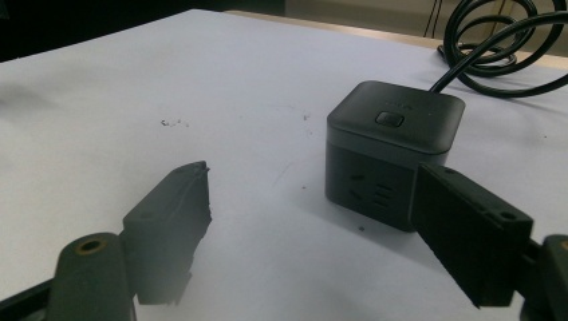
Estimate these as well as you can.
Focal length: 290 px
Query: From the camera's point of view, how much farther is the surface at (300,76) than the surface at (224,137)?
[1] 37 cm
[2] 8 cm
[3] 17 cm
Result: 2
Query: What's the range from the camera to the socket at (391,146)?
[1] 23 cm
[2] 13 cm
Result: 2
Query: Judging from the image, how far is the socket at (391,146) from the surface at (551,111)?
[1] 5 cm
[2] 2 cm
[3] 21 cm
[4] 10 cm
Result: 3
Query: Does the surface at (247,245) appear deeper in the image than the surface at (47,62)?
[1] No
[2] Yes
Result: 1
